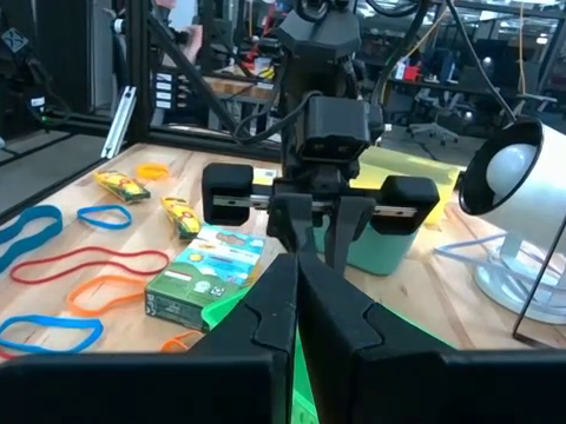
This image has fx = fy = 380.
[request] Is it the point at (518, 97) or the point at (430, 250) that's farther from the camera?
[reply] The point at (518, 97), it's more distant.
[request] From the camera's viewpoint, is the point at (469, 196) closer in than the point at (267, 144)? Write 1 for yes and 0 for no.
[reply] 1
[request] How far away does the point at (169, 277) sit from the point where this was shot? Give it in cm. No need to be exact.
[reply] Its depth is about 33 centimetres.
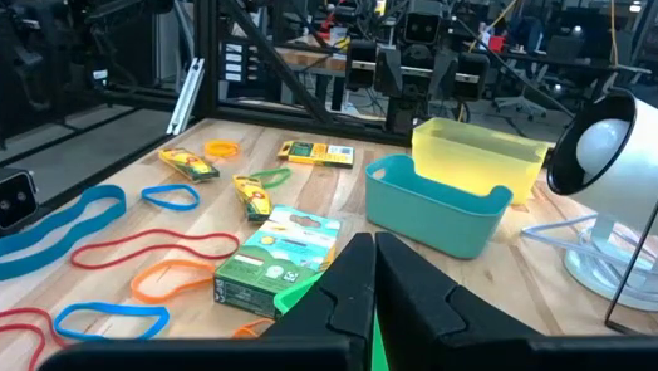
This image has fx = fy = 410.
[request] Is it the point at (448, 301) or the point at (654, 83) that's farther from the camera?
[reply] The point at (654, 83), it's more distant.
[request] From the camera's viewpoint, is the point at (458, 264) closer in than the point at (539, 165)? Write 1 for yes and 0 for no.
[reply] 1
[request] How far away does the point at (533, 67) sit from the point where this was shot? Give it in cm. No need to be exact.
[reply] Its depth is about 351 centimetres.
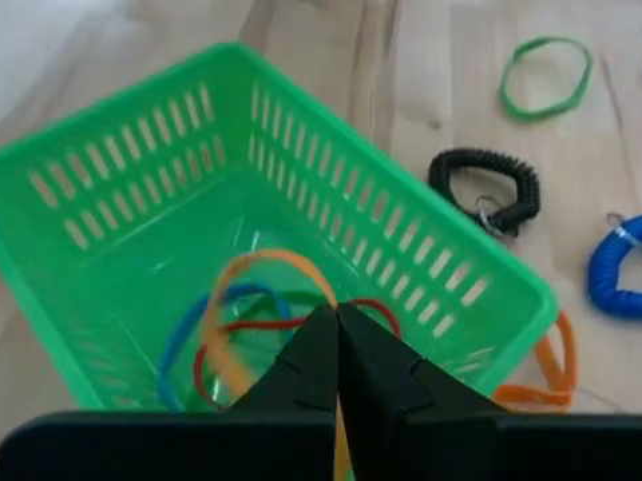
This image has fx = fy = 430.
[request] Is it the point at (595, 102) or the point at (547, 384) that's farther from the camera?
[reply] The point at (595, 102), it's more distant.
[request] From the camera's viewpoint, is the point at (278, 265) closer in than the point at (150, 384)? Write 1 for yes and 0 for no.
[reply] 0
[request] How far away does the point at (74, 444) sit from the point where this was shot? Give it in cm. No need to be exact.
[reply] Its depth is about 3 centimetres.
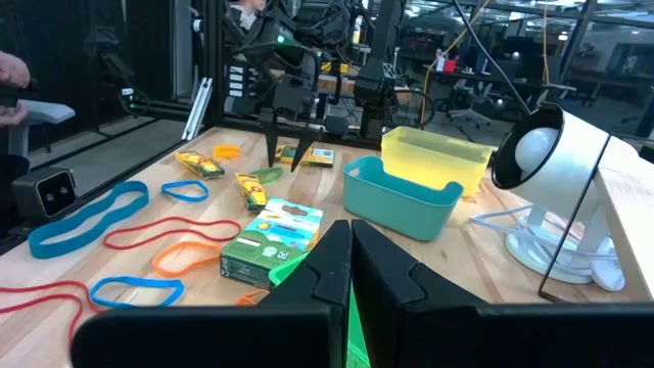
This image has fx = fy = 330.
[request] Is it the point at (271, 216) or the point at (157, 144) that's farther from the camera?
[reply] The point at (157, 144), it's more distant.
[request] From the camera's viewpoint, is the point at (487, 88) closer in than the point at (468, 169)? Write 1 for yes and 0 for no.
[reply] 0
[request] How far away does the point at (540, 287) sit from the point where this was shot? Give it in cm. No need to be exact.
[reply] Its depth is about 36 centimetres.
